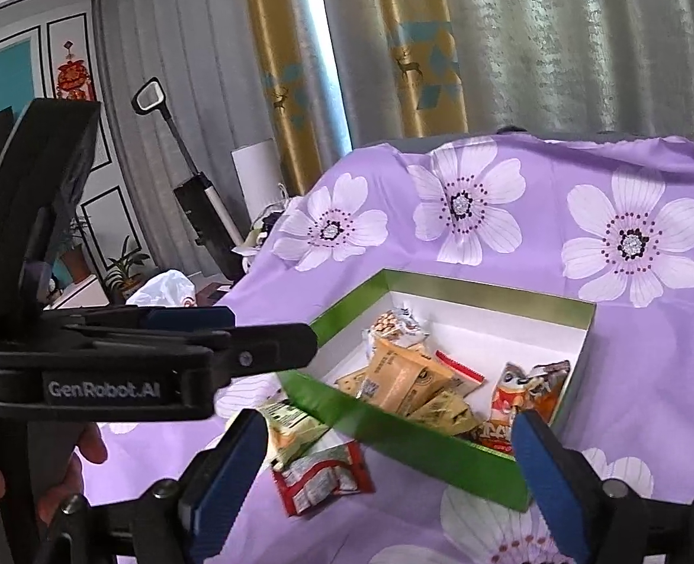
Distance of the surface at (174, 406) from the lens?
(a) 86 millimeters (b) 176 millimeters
a
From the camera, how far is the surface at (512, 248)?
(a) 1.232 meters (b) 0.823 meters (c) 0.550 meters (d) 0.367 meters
c
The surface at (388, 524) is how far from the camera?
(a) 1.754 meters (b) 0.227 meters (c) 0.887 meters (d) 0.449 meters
b
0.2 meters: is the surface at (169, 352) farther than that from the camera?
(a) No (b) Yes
a
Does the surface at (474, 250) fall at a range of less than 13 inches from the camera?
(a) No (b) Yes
a
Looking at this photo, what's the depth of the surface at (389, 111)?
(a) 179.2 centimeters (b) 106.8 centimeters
b
